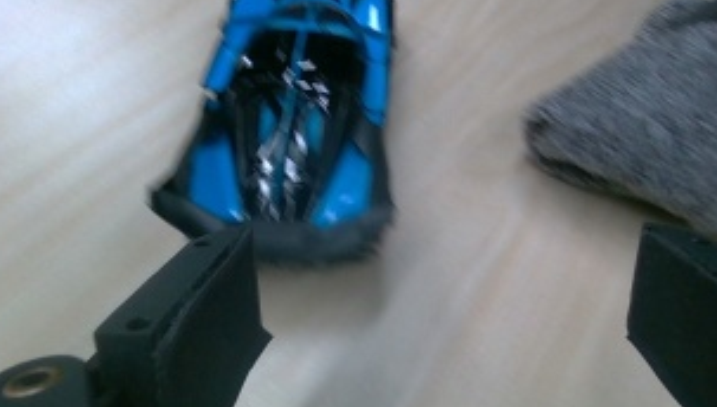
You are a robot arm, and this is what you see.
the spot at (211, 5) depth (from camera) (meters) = 0.241
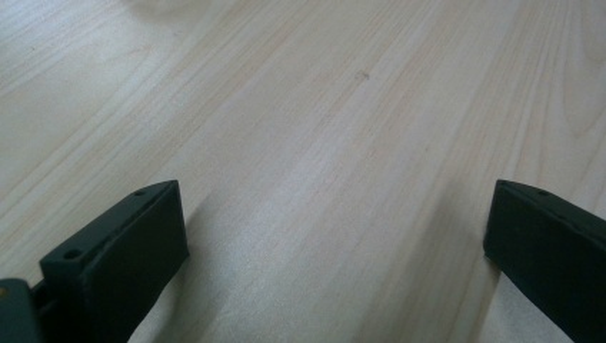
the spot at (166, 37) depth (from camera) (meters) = 0.140
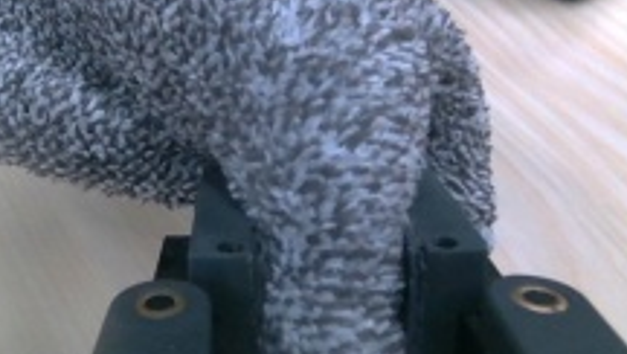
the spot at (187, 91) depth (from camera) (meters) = 0.088
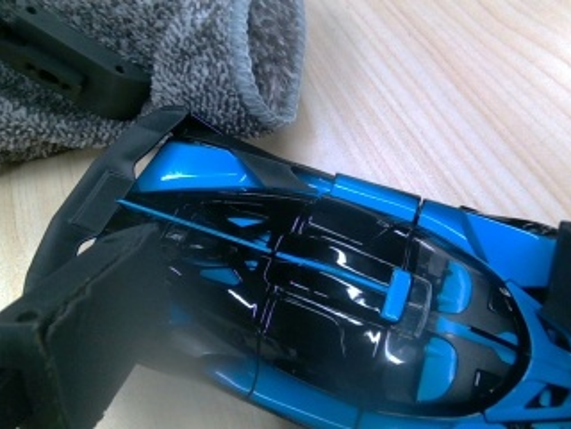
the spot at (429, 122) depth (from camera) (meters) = 0.145
